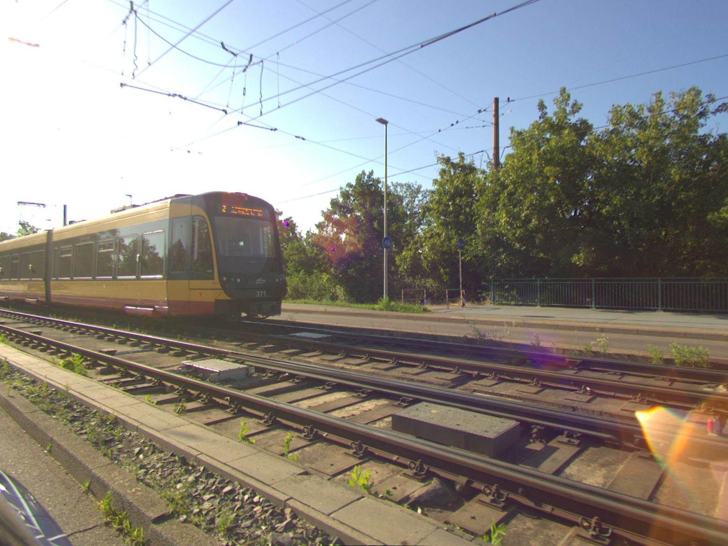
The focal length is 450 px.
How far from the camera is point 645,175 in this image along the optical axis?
64.6 feet

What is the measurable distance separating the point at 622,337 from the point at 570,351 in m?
4.15

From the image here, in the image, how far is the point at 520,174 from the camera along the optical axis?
66.4 ft

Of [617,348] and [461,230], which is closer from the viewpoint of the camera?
[617,348]

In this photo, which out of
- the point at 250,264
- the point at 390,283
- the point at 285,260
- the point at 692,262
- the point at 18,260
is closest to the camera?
the point at 250,264

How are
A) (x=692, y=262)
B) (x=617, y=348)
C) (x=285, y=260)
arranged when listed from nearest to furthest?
(x=617, y=348), (x=285, y=260), (x=692, y=262)

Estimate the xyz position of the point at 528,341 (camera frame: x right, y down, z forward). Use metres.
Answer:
(3.37, 1.37, 9.19)

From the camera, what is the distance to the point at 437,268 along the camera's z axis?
1039 inches

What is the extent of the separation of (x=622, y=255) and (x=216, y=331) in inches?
682

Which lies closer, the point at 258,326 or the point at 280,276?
the point at 280,276

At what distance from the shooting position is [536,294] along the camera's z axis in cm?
2156

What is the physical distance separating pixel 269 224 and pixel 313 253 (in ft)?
64.3

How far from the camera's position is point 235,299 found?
10.4 meters

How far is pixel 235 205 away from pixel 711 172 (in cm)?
1953

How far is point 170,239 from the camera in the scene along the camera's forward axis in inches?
640

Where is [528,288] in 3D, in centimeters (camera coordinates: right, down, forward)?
(802, 75, 2193)

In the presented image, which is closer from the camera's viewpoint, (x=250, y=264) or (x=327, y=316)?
(x=250, y=264)

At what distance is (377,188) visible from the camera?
34.6 metres

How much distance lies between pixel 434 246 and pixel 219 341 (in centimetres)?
1559

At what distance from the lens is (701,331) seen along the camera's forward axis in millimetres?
10664

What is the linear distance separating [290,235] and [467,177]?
57.0ft

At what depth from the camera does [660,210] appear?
17.6 metres

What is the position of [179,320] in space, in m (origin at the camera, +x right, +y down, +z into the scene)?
(-4.94, 1.23, 12.39)
